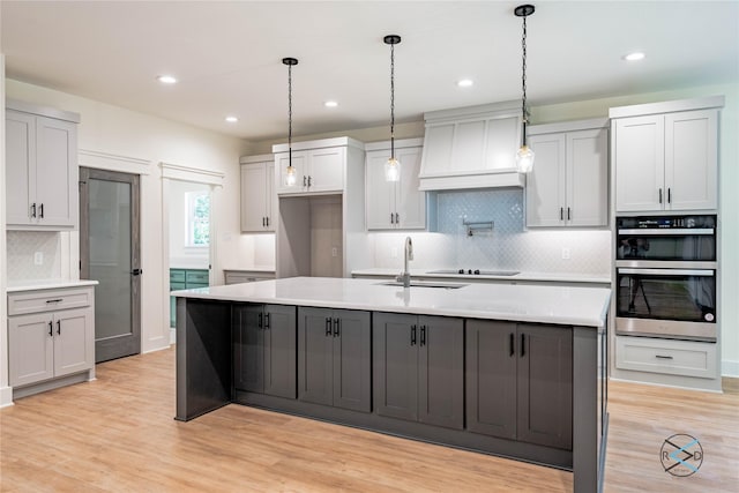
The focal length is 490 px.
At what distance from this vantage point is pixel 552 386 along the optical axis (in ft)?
8.73

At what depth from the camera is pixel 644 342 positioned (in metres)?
4.36

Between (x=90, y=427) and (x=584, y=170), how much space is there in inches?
186

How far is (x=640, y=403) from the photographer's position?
150 inches

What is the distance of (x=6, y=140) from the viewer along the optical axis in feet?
13.0

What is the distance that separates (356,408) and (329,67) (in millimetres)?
2744

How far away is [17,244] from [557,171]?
16.8 feet

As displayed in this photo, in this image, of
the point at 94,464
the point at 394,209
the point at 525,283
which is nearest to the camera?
the point at 94,464

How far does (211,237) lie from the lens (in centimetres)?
649

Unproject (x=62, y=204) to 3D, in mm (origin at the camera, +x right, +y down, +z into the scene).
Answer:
(-2735, -371, 4359)

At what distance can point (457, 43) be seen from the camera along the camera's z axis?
3.61m

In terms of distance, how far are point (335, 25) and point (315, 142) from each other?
2.61 m

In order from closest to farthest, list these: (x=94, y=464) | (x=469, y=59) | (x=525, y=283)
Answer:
1. (x=94, y=464)
2. (x=469, y=59)
3. (x=525, y=283)

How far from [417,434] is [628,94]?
12.9ft

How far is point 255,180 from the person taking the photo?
673 cm

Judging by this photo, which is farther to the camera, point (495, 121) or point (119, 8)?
point (495, 121)

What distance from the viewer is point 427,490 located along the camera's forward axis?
2.46 m

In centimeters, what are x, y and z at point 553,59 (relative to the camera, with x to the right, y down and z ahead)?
(148, -150, 392)

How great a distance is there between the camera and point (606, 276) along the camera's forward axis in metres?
4.77

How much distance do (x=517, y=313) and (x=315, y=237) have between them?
4378mm

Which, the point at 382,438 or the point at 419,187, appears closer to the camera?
the point at 382,438

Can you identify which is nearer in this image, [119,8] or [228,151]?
[119,8]

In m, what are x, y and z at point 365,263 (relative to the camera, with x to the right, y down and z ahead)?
(-0.05, 0.22, 6.12)
